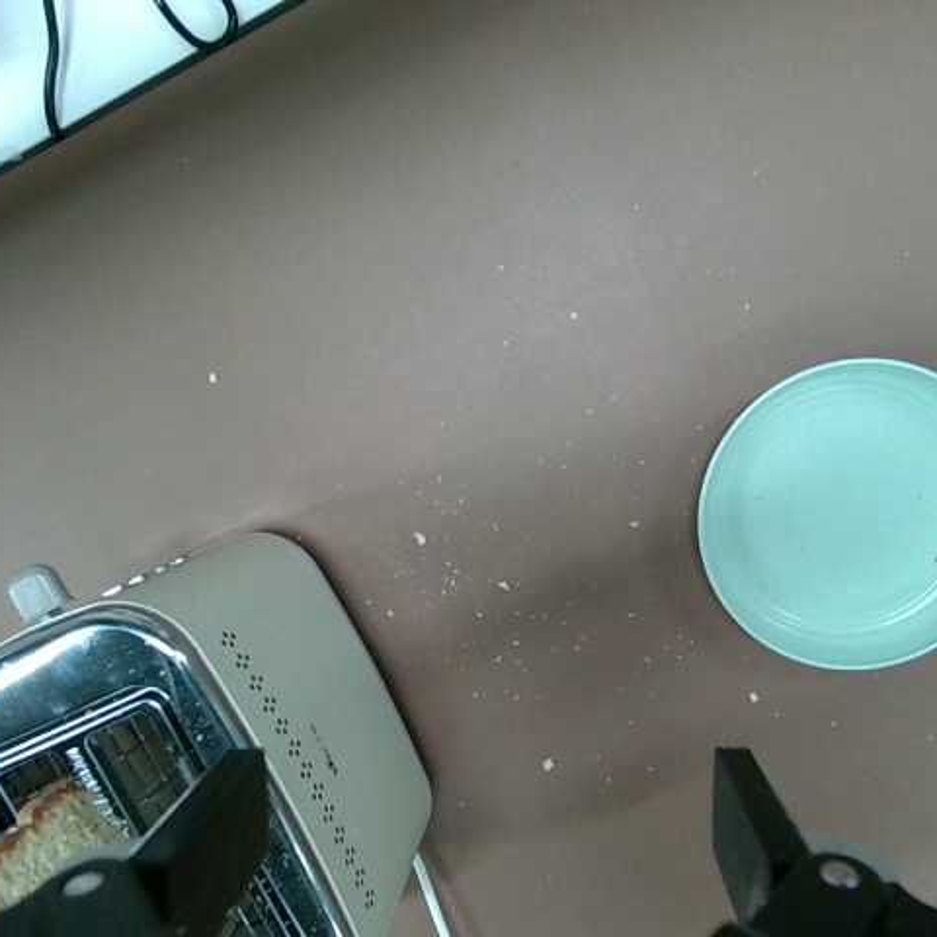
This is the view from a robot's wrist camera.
The horizontal offset in the image from the tool tip to the bread slice located at [63, 824] is 21.9cm to the left.
Seen from the wrist camera, the toaster located at [229, 649] is offset from the fingertips by 14.5cm to the left.
The TCP reaches the pale green plate located at [861, 492] after a tool-frame translation of 21.6cm to the right, 2.4cm up and 32.4cm forward.
In the pointing direction, the distance still to close between the jaws and the bread slice located at [63, 824] is 18.4cm.
Along the gripper's pointing direction, the toaster located at [229, 649] lies ahead of the fingertips by 20.8cm.
Aligning the fingers with the bread slice located at [63, 824], as seen in the wrist camera, takes a vertical move of 12.1cm down.
